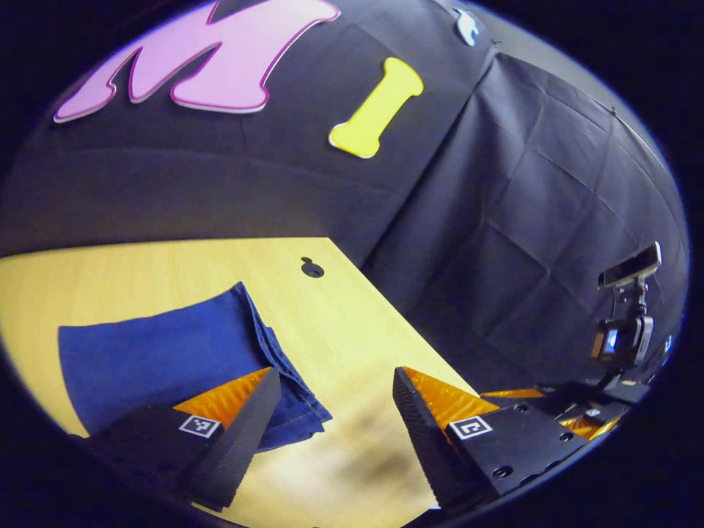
**Question:** How far is point (522, 376) from where the picture was taken?
**Answer:** approx. 57.1 cm

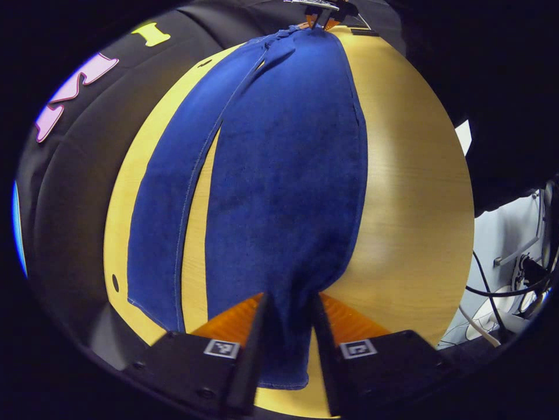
**Question:** How far is the round wooden table at (409, 193) from where the picture was taken?
**Answer:** approx. 12.3 cm

